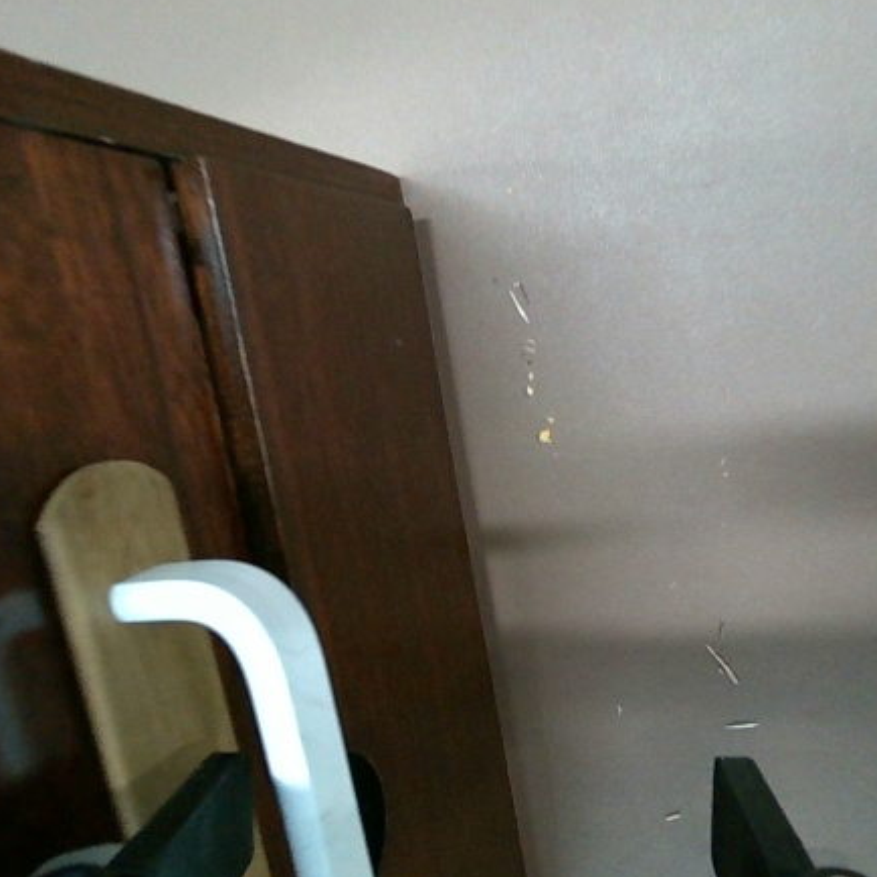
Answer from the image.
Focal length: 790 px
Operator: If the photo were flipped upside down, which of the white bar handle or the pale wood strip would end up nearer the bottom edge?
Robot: the pale wood strip
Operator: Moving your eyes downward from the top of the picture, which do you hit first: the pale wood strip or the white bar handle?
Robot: the pale wood strip
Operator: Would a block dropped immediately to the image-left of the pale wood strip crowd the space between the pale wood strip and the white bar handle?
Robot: no
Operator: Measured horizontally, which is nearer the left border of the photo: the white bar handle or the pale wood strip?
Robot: the pale wood strip
